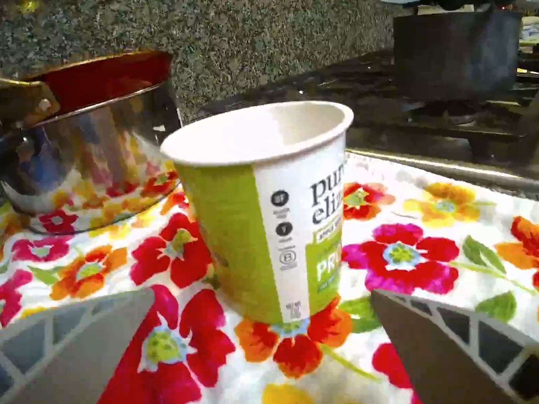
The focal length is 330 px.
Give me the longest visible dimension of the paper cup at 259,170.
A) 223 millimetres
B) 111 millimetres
B
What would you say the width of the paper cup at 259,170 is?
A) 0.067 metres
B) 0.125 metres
A
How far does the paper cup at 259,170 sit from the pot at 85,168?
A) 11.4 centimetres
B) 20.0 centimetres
B
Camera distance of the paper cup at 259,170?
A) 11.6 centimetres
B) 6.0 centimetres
A
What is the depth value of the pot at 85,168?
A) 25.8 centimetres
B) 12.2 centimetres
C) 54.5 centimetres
A
